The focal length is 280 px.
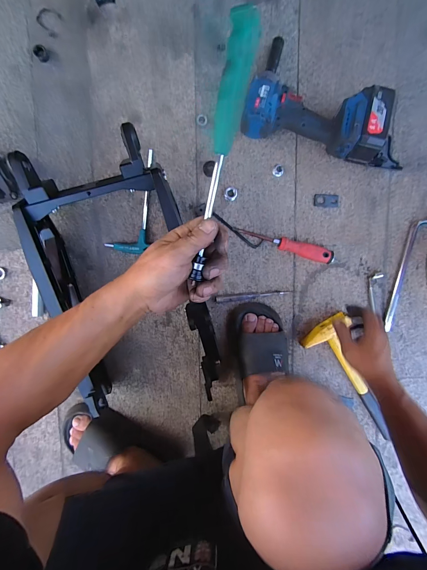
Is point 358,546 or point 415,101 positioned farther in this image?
point 415,101

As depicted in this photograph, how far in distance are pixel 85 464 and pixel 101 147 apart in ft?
2.005

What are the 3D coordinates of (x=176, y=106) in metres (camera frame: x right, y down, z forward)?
(-0.071, -0.340, 0.527)

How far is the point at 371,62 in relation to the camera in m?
0.545

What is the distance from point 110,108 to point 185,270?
0.439 meters

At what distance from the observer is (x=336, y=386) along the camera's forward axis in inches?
24.30

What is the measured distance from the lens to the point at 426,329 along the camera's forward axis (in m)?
0.612

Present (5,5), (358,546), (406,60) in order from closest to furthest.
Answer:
1. (358,546)
2. (5,5)
3. (406,60)

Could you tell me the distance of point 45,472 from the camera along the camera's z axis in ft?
1.917

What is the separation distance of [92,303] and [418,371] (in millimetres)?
701

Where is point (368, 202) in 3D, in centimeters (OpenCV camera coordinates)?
(32.2, -17.2, 57.6)

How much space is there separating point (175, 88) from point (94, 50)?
0.528ft

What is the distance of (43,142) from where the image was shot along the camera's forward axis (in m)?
0.525

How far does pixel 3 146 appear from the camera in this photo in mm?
515

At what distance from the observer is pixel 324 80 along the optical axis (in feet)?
1.786

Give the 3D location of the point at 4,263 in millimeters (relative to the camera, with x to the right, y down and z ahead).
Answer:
(-409, -41, 541)

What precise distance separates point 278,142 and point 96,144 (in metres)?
0.356

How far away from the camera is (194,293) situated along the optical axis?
0.299 metres

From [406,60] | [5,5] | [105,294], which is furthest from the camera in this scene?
[406,60]

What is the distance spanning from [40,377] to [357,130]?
1.872 ft

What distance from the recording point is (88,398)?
0.491 metres

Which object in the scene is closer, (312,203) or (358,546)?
(358,546)
